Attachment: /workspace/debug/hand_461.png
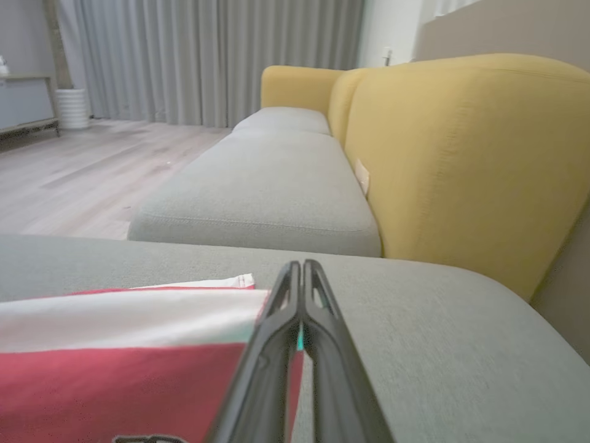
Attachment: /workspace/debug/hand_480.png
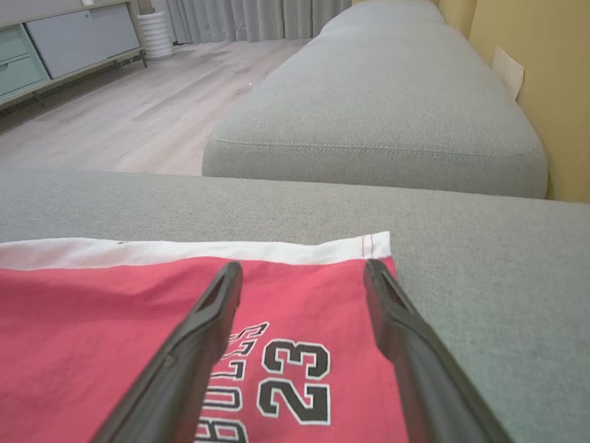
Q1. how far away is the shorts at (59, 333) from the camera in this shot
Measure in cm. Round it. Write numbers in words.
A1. sixteen centimetres

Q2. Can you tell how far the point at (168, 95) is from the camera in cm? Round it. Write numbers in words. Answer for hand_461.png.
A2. three hundred sixty-five centimetres

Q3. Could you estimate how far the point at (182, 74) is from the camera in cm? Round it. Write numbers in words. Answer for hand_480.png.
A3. two hundred forty-seven centimetres

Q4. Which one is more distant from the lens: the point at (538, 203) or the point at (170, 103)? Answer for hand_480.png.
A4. the point at (170, 103)

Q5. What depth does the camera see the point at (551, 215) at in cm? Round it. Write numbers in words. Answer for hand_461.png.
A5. fifty-three centimetres

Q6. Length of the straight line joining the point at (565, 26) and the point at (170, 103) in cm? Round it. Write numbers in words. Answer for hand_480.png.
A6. one hundred eighty-nine centimetres

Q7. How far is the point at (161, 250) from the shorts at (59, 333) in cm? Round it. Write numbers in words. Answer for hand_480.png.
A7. seven centimetres

